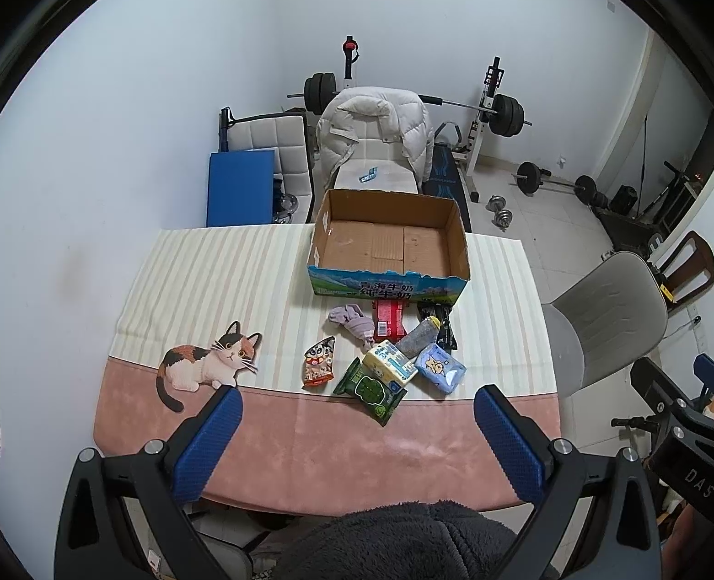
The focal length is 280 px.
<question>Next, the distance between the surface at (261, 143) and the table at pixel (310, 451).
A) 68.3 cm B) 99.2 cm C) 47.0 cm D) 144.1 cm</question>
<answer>B)</answer>
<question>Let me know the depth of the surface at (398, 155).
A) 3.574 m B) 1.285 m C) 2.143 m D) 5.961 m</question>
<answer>B)</answer>
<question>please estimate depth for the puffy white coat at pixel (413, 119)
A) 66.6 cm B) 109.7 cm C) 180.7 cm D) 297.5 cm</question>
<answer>B)</answer>
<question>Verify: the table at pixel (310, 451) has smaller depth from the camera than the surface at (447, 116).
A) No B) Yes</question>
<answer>B)</answer>
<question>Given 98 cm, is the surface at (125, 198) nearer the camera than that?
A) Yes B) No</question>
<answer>A)</answer>
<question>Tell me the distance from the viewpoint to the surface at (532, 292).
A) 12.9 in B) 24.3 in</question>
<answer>B)</answer>
